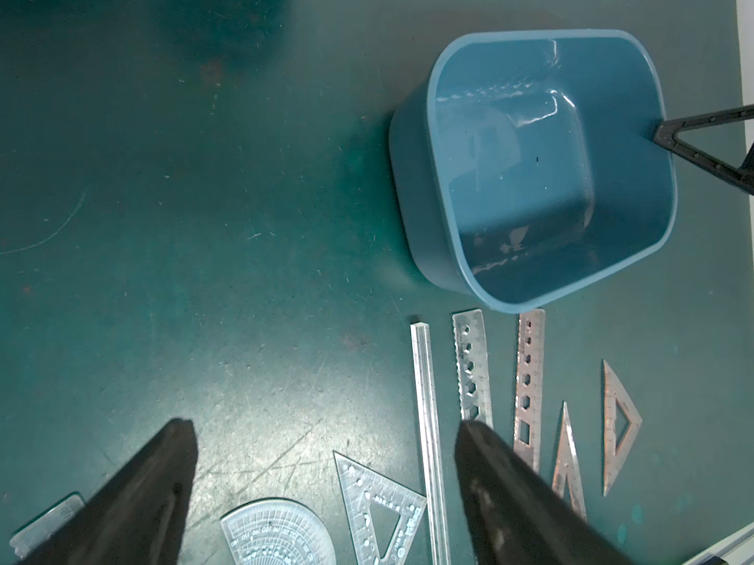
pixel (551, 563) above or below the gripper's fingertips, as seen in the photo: below
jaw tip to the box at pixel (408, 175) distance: 17.1 cm
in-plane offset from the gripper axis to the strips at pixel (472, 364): right by 11.8 cm; down by 12.0 cm
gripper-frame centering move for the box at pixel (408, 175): right by 5.3 cm; up by 2.4 cm
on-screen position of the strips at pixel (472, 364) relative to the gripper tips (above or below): above
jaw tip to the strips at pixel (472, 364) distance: 22.5 cm
